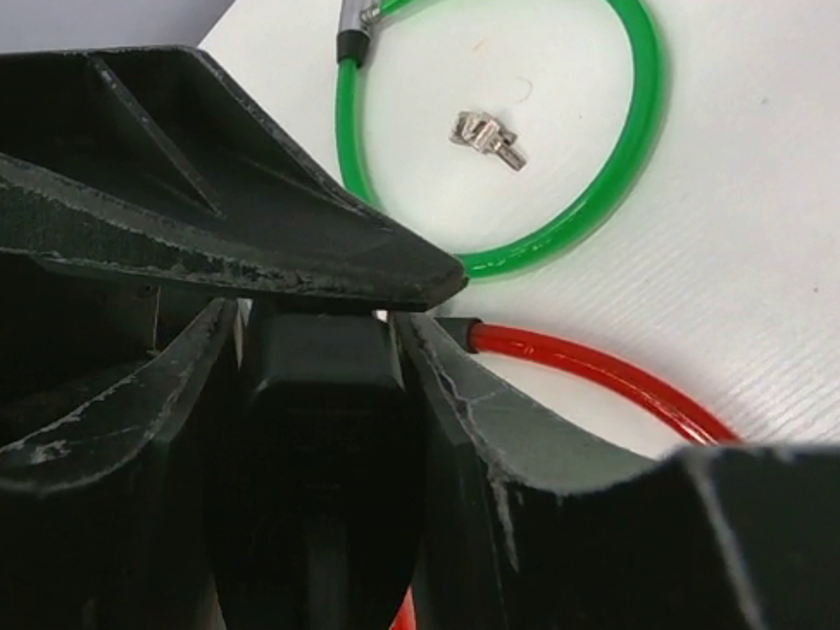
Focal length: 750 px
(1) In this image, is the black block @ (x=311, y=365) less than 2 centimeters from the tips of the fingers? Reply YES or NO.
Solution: NO
